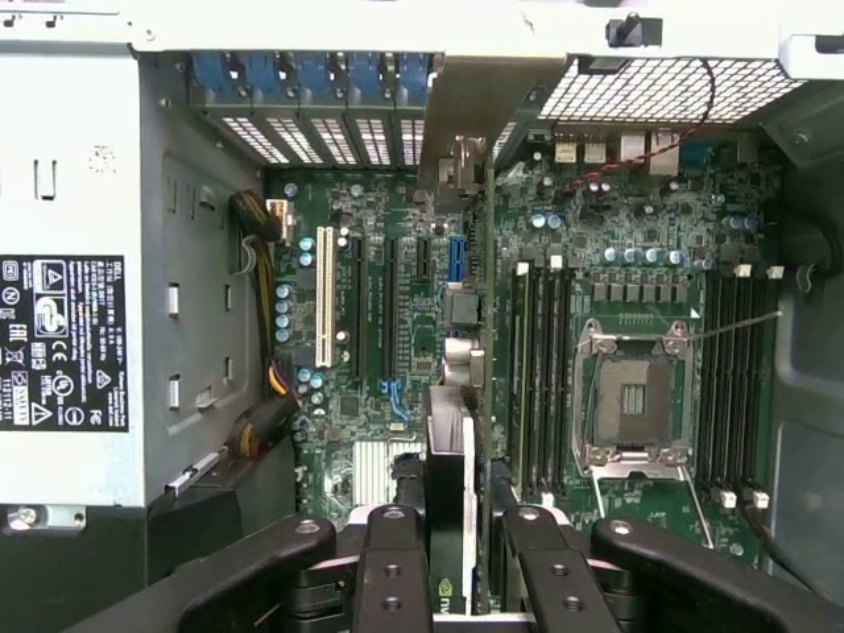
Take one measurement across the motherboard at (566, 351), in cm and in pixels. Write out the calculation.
Actual size ~ 31.6 cm
Edges: (276, 349), (772, 353)
Size in pixels = sqrt((772 - 276)**2 + (353 - 349)**2) = 496 px
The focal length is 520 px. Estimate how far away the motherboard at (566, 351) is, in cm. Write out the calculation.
Distance from the camera = focal length * actual size / size in pixels = 520 * 31.6 / 496 = 33.1 cm
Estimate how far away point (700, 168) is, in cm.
32.3
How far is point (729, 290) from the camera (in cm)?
32.3
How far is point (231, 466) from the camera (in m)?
0.246
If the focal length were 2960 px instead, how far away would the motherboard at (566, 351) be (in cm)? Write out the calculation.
Distance from the camera = focal length * actual size / size in pixels = 2960 * 31.6 / 496 = 188.6 cm
